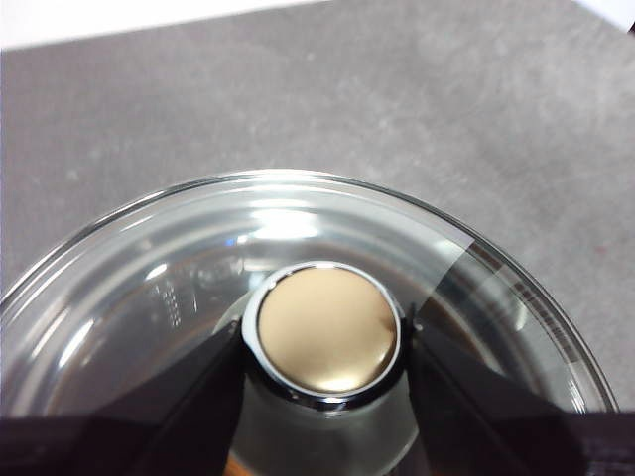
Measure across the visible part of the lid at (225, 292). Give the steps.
Actual size ≈ 21.6 cm
Edge pixels: (7, 294), (542, 290)
Size in pixels = √((542 − 7)² + (294 − 290)²) = 535 px
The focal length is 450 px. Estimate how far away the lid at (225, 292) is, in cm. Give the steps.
Depth = focal length × actual size ÷ size in pixels = 450 × 21.6 ÷ 535 = 18.2 cm
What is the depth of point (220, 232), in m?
0.216
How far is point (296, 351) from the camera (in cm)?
11.1
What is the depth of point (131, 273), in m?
0.200
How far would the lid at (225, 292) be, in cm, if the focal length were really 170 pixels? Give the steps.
Depth = focal length × actual size ÷ size in pixels = 170 × 21.6 ÷ 535 = 6.9 cm
